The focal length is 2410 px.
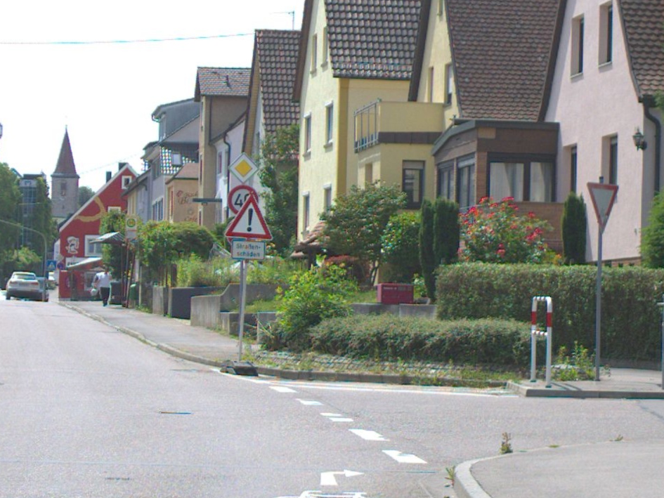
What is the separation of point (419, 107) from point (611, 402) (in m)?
35.9

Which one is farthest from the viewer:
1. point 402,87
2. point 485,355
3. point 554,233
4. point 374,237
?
point 402,87

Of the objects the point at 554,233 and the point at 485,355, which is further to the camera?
the point at 554,233

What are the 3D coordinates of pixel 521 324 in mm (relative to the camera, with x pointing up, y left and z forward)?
(-1344, -3378, 43092)

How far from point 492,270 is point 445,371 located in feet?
23.3

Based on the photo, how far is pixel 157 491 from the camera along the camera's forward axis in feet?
59.8

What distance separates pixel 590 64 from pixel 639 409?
76.9ft

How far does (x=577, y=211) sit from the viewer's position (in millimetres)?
52444

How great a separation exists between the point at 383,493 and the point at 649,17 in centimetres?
3216

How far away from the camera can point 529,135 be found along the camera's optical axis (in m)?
54.9

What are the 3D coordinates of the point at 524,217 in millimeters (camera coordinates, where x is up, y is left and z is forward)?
(587, -3628, 45551)

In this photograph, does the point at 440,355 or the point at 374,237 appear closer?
the point at 440,355

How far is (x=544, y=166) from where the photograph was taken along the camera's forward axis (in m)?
55.0

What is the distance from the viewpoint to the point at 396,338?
38.5 metres

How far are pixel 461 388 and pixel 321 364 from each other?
4020 mm

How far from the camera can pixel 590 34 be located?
5424 centimetres

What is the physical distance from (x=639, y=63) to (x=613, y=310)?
11.2m

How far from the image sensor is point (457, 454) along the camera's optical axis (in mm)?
23229

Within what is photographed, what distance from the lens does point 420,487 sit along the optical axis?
63.2ft

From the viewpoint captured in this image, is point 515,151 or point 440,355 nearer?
point 440,355

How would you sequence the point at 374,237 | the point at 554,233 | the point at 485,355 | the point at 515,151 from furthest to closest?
the point at 374,237 → the point at 515,151 → the point at 554,233 → the point at 485,355

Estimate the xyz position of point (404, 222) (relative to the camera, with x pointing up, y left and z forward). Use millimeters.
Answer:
(734, -1977, 66174)

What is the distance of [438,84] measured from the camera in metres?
71.4
